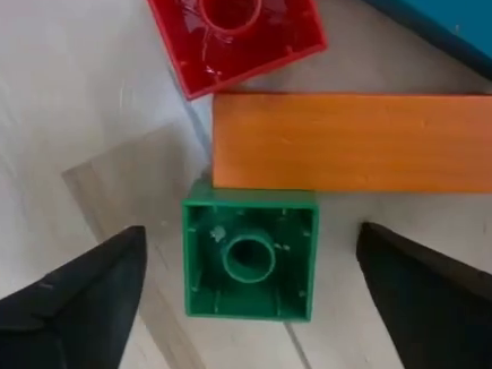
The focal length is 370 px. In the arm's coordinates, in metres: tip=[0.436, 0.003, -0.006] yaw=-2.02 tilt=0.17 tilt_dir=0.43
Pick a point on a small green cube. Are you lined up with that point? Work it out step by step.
Small green cube: pixel (249, 262)
Going straight down, the gripper lands at: (264, 246)
Error right in the picture ≈ -0.004 m
Error up in the picture ≈ 0.003 m
Picture right, in the arm's axes = (cos(yaw), sin(yaw)) = (cos(-2.02), sin(-2.02)) = (-0.434, -0.901)
Picture up, in the arm's axes = (-sin(yaw), cos(yaw)) = (0.901, -0.434)
Move = error right · picture right + error up · picture up = -0.004 · (-0.434, -0.901) + 0.003 · (0.901, -0.434) = (0.004, 0.002) m
New position = tip + move = (0.436, 0.003) + (0.004, 0.002) = (0.440, 0.005) m
Distance to move = √(0.004² + 0.002²) = 0.004 m
Lined up (within 0.02 m)? 0.004 < 0.02, so yes
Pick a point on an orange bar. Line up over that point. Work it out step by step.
Orange bar: pixel (368, 142)
Going straight down, the gripper lands at: (264, 246)
Error right in the picture ≈ 0.024 m
Error up in the picture ≈ 0.033 m
Picture right, in the arm's axes = (cos(yaw), sin(yaw)) = (cos(-2.02), sin(-2.02)) = (-0.434, -0.901)
Picture up, in the arm's axes = (-sin(yaw), cos(yaw)) = (0.901, -0.434)
Move = error right · picture right + error up · picture up = 0.024 · (-0.434, -0.901) + 0.033 · (0.901, -0.434) = (0.019, -0.036) m
New position = tip + move = (0.436, 0.003) + (0.019, -0.036) = (0.455, -0.033) m
Distance to move = √(0.019² + (-0.036)²) = 0.041 m
Lined up before the move (within 0.02 m)? 0.041 ≥ 0.02, so no
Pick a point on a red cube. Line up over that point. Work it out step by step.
Red cube: pixel (232, 25)
Going straight down, the gripper lands at: (264, 246)
Error right in the picture ≈ -0.008 m
Error up in the picture ≈ 0.058 m
Picture right, in the arm's axes = (cos(yaw), sin(yaw)) = (cos(-2.02), sin(-2.02)) = (-0.434, -0.901)
Picture up, in the arm's axes = (-sin(yaw), cos(yaw)) = (0.901, -0.434)
Move = error right · picture right + error up · picture up = -0.008 · (-0.434, -0.901) + 0.058 · (0.901, -0.434) = (0.056, -0.018) m
New position = tip + move = (0.436, 0.003) + (0.056, -0.018) = (0.492, -0.015) m
Distance to move = √(0.056² + (-0.018)²) = 0.059 m
Lined up before the move (within 0.02 m)? 0.059 ≥ 0.02, so no
